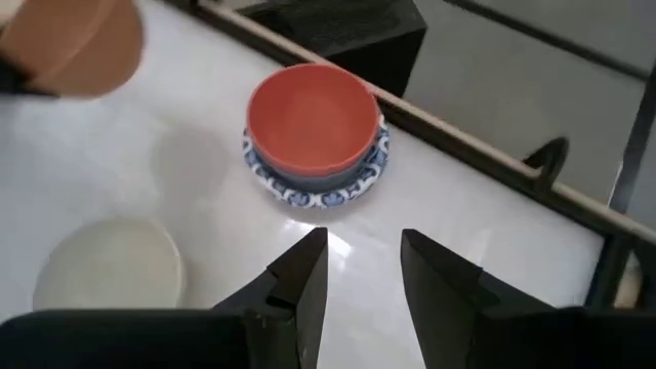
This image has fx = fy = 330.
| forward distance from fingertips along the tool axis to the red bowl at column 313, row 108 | 13.4in |
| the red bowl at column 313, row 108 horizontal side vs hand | Left |
